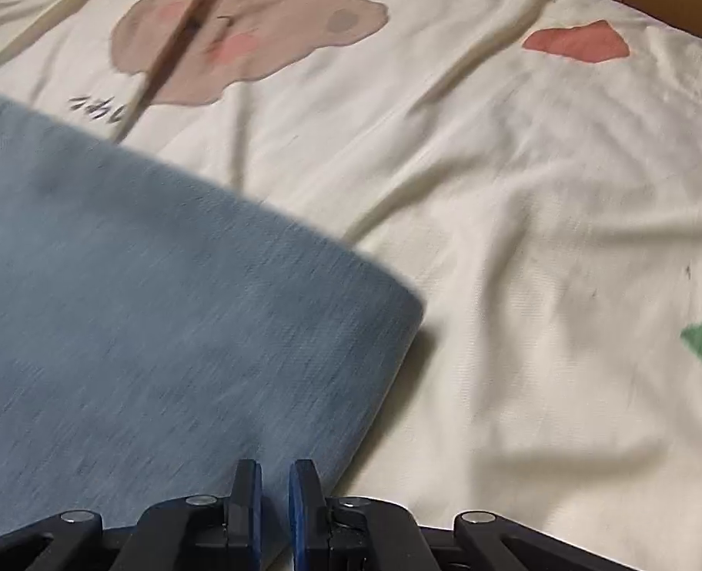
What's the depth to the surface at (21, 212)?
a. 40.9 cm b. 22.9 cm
b.

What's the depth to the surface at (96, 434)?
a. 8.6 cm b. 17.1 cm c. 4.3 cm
b.

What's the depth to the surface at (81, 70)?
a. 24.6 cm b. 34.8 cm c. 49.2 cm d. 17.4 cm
b.

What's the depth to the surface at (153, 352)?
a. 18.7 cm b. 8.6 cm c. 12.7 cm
a.

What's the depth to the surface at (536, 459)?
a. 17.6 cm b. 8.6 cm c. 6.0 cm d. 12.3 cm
a.

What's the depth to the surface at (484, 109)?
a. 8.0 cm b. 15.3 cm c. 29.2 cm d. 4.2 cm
c.

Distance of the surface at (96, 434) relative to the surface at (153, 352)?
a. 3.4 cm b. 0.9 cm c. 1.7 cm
a.

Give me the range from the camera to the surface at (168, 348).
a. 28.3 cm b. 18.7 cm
b.

